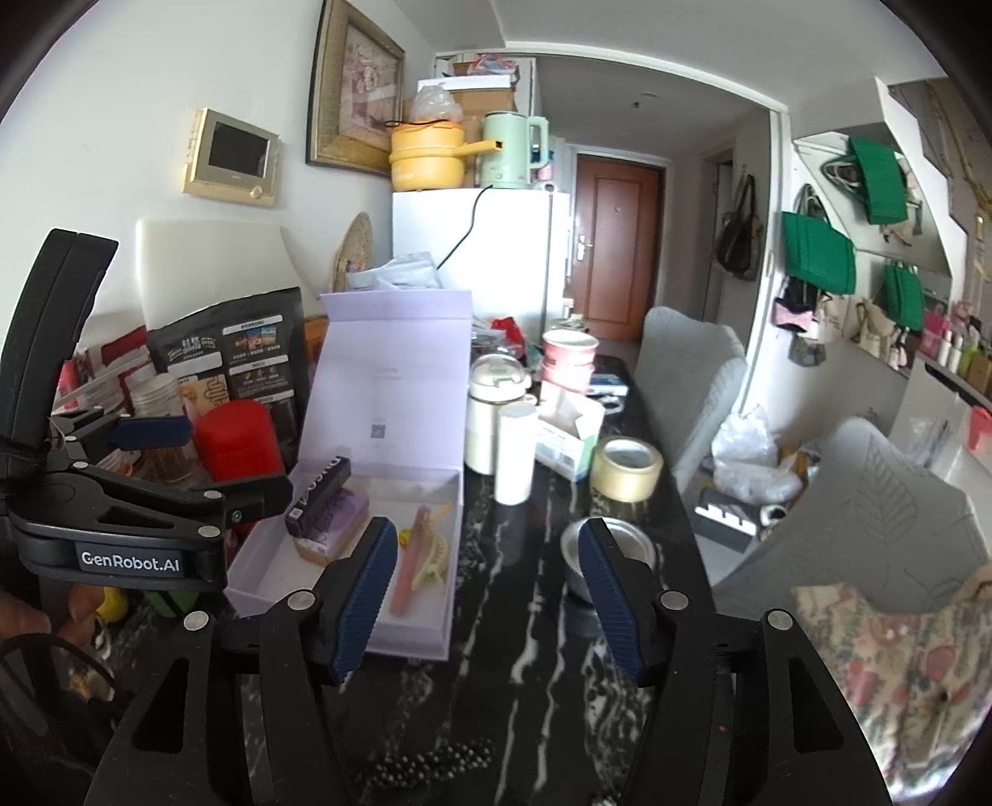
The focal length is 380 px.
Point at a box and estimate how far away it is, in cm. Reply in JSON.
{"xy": [570, 418], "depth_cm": 54.6}
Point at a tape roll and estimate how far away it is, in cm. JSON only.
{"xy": [625, 474], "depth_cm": 49.0}
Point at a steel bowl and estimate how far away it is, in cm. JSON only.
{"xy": [635, 544], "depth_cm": 37.8}
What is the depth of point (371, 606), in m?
0.092
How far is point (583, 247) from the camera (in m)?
3.480
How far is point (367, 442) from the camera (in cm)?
47.2
